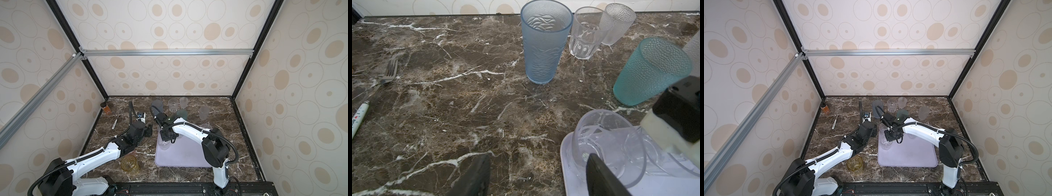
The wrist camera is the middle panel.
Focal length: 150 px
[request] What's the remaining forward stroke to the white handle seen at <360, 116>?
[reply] about 5.8 inches
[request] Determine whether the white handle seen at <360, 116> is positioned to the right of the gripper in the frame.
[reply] no
